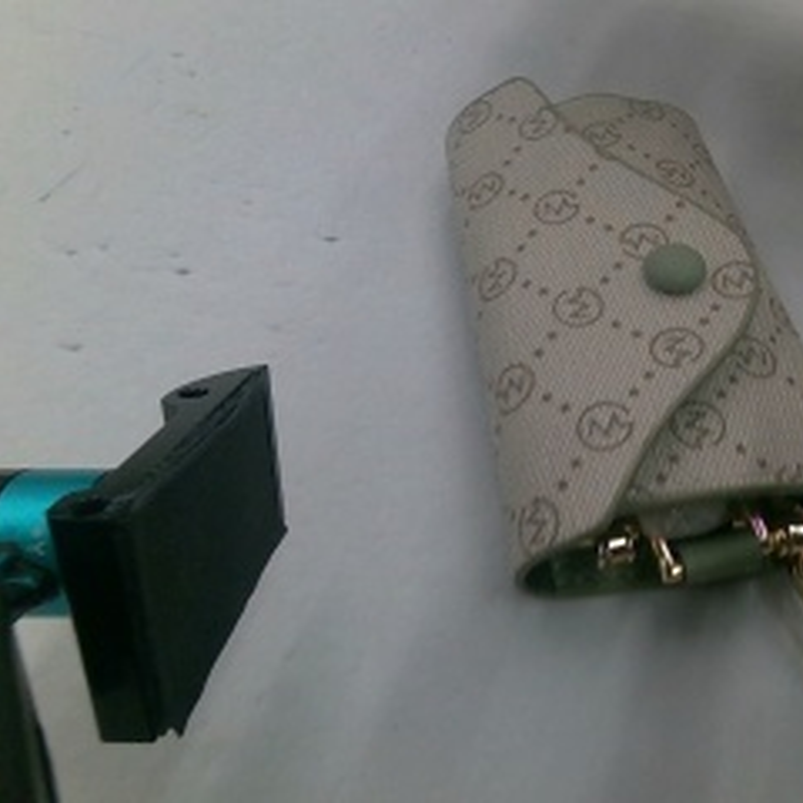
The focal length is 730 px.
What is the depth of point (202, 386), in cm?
9.7
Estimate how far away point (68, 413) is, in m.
0.149
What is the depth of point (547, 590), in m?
0.133
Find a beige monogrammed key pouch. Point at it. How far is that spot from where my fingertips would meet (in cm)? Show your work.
Where the fingertips would meet: at (558, 443), depth ≈ 11.2 cm
Beige monogrammed key pouch: at (610, 356), depth ≈ 13.8 cm
Forward = object depth - fingertip depth = 13.8 - 11.2 = 2.6 cm
Right of the fingertips ≈ 1.3 cm
Down from the fingertips ≈ -1.5 cm
Straight-line distance = √(forward² + right² + down²) = √(2.6² + 1.3² + (-1.5)²) = 3.3 cm
